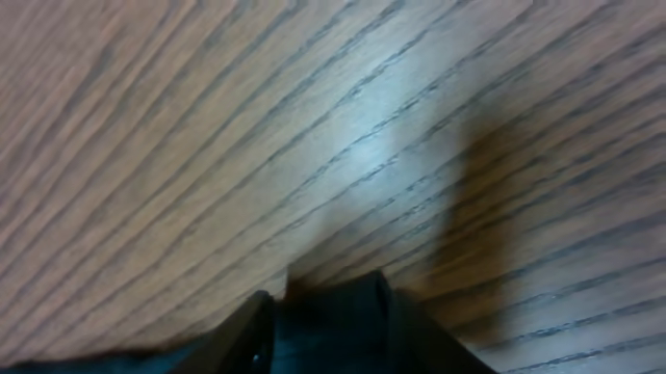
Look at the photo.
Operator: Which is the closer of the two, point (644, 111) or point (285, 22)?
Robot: Point (644, 111)
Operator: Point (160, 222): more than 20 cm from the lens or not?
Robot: No
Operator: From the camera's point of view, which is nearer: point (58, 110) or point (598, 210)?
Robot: Point (598, 210)
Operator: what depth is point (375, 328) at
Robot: 10.2 cm
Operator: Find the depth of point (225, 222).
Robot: 11.2 cm
